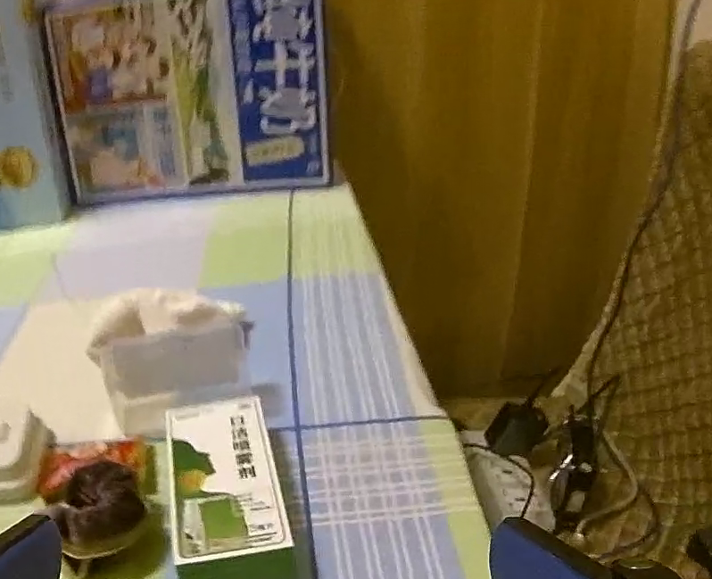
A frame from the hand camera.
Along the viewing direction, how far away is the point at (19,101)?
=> 56.8 cm
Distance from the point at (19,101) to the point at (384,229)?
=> 46.6 cm
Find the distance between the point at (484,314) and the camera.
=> 94.6 cm
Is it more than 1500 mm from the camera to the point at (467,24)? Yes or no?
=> no
